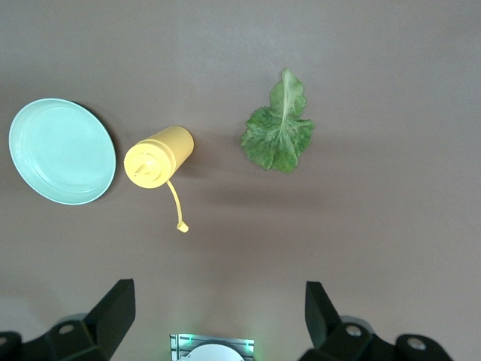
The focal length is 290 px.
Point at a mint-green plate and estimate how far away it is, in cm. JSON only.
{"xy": [62, 152], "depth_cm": 54.7}
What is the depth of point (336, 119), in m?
0.504
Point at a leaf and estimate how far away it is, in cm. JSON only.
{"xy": [276, 137], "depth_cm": 50.5}
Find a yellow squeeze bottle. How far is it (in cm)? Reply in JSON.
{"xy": [152, 161], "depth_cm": 36.8}
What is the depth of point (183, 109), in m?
0.514
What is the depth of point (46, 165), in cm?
55.6
